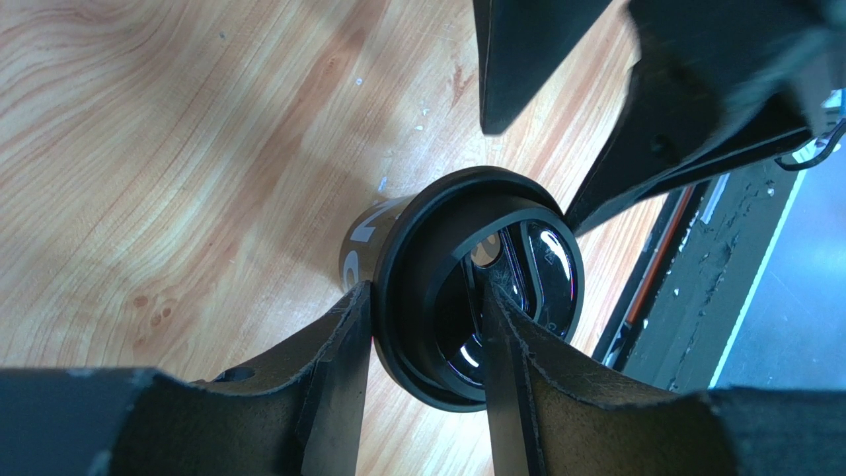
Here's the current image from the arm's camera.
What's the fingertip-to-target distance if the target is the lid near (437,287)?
2 cm.
